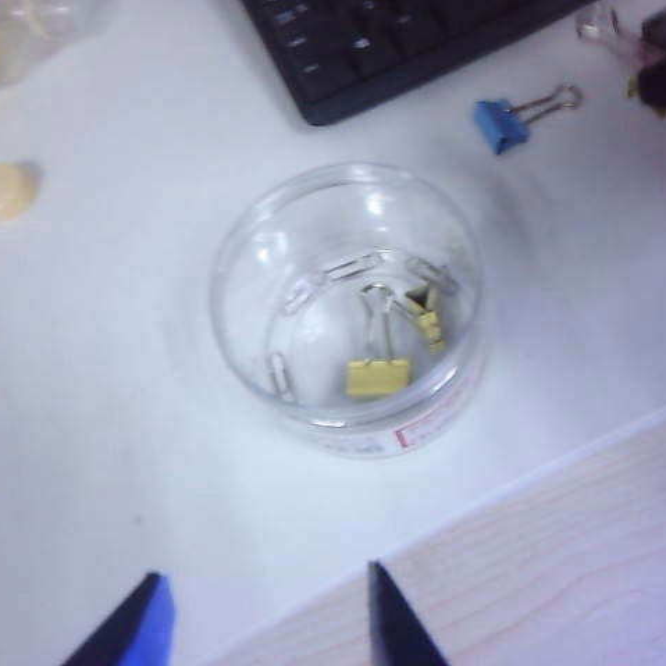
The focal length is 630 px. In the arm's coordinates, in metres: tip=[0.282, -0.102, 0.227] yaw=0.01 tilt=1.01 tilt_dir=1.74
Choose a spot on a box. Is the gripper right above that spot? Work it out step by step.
Box: at (346, 312)
Going straight down, the gripper lands at: (407, 634)
Error right in the image ≈ -0.020 m
Error up in the image ≈ 0.131 m
Image right, in the arm's axes = (cos(yaw), sin(yaw)) = (cos(0.01), sin(0.01)) = (1.000, 0.010)
Image up, in the arm's axes = (-sin(yaw), cos(yaw)) = (-0.010, 1.000)
Move = error right · image right + error up · image up = -0.020 · (1.000, 0.010) + 0.131 · (-0.010, 1.000) = (-0.021, 0.131) m
New position = tip + move = (0.282, -0.102) + (-0.021, 0.131) = (0.261, 0.029) m
Length of the move = √((-0.021)² + 0.131²) = 0.133 m
Lined up (within 0.02 m)? 0.133 ≥ 0.02, so no
